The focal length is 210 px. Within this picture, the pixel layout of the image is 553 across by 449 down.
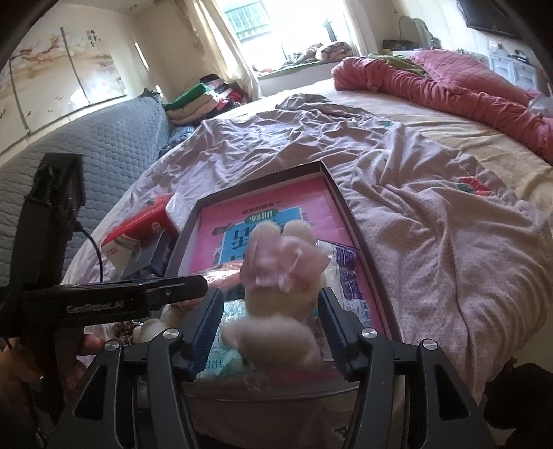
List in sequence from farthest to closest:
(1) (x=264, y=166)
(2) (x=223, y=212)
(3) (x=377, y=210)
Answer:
(1) (x=264, y=166)
(2) (x=223, y=212)
(3) (x=377, y=210)

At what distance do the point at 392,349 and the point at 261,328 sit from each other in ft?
0.232

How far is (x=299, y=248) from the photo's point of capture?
13.5 cm

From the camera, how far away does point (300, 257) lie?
0.429 ft

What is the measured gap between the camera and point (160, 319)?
17.9 centimetres

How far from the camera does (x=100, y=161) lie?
78.6 cm

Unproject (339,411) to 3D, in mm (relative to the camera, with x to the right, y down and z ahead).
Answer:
(55, 142, 124)

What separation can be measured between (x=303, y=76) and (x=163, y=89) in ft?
6.028

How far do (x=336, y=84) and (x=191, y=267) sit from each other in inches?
46.86

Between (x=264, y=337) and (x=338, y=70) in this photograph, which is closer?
(x=264, y=337)

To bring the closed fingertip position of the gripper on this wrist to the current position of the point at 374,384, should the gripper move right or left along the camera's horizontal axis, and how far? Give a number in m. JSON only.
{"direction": "right", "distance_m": 0.030}

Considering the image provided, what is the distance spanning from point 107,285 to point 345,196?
27.4 cm

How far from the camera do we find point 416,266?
0.170 metres

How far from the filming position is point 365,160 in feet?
1.010

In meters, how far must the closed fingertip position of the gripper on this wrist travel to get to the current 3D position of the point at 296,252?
0.030

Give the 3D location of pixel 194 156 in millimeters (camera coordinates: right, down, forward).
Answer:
(-278, -284, 684)

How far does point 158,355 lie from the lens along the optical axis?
0.060 metres

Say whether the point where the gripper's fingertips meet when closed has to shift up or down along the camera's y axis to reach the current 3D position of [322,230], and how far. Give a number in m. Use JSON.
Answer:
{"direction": "up", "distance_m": 0.044}

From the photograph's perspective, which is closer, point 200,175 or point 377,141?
point 377,141

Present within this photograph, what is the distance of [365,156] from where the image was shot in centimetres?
31.4

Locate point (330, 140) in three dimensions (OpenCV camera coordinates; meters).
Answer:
(0.131, -0.218, 0.437)

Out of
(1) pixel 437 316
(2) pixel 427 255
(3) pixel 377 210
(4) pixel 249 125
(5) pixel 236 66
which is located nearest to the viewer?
(1) pixel 437 316

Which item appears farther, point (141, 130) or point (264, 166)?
point (141, 130)

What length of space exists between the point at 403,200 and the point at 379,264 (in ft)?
0.336

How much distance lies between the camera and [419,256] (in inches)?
6.86

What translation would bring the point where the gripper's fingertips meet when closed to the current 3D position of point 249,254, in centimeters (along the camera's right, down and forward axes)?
(-1.7, -2.5, 1.6)

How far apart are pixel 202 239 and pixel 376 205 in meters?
0.249
